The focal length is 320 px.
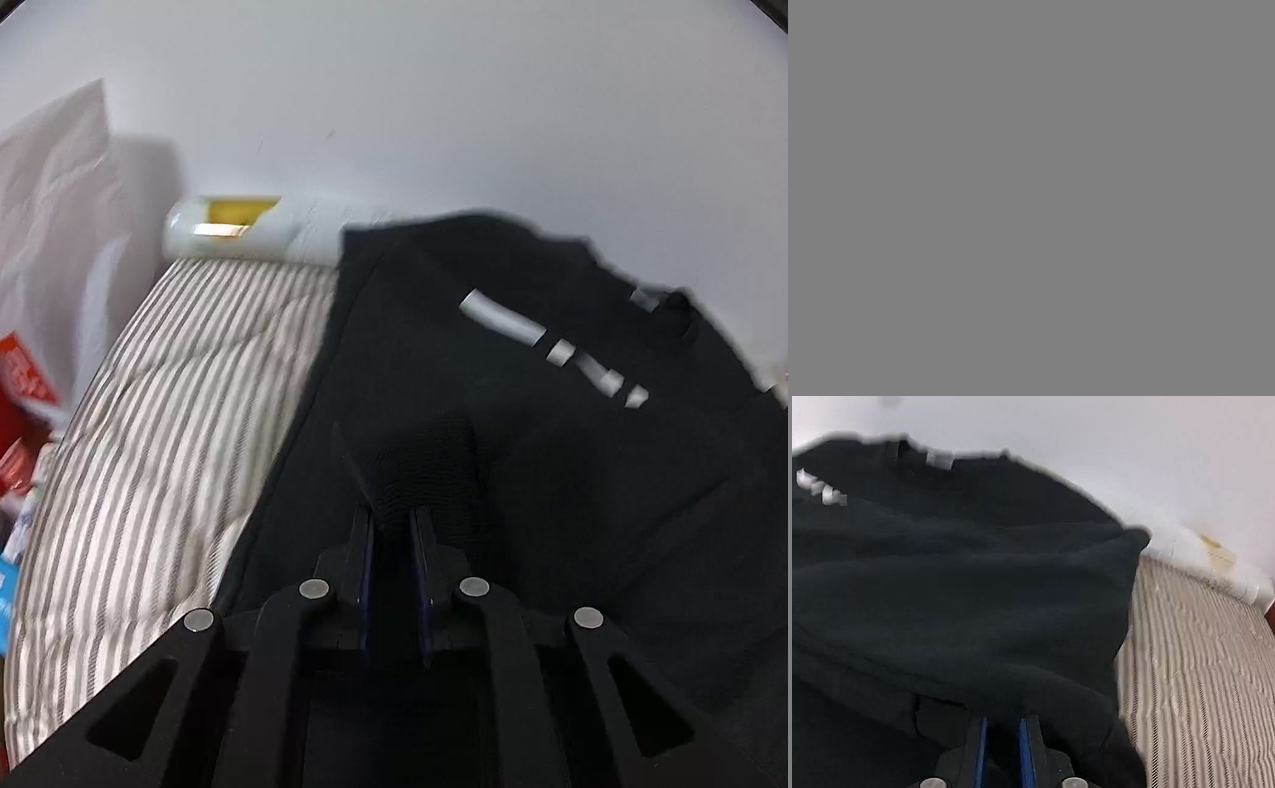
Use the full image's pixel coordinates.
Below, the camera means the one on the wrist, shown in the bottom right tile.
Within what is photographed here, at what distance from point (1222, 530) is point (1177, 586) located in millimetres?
159

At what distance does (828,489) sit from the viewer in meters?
0.304

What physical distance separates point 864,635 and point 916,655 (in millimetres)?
32

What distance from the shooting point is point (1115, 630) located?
195 millimetres

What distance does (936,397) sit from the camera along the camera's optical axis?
370mm

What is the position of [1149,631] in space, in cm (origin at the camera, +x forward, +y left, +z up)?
(24.1, -9.3, -2.9)

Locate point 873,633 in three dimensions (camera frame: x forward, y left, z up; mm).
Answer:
(144, 79, -19)

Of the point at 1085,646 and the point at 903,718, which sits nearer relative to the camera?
the point at 903,718

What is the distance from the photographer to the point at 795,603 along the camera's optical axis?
149mm

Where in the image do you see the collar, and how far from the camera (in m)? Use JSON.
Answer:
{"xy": [940, 457], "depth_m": 0.387}

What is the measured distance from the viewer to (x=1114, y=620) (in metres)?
0.197

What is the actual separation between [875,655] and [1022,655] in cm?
7.0

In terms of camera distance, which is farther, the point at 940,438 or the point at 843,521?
the point at 940,438

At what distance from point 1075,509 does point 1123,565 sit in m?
0.121

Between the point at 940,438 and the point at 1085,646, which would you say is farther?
the point at 940,438

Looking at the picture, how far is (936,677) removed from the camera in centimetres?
12.9

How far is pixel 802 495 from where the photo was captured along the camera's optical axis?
28.4cm

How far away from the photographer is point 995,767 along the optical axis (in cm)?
12.1
